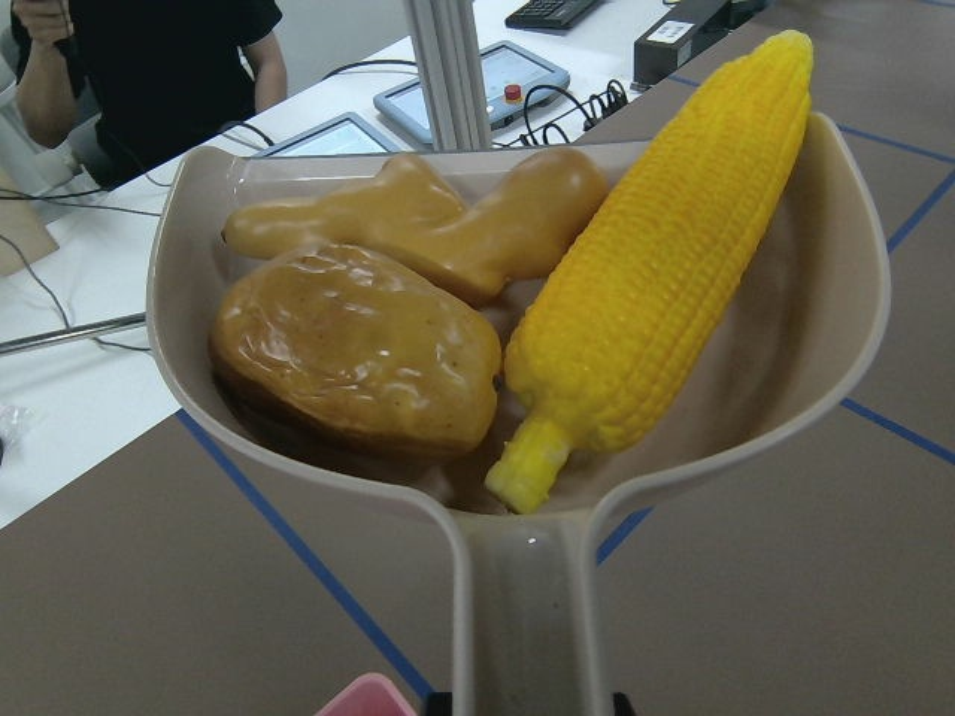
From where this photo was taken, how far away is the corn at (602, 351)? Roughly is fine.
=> Roughly 18 centimetres from the viewpoint.
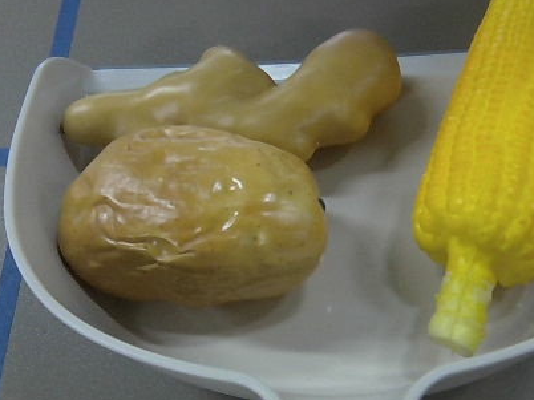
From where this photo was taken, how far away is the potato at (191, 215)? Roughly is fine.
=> Roughly 19 centimetres from the viewpoint.
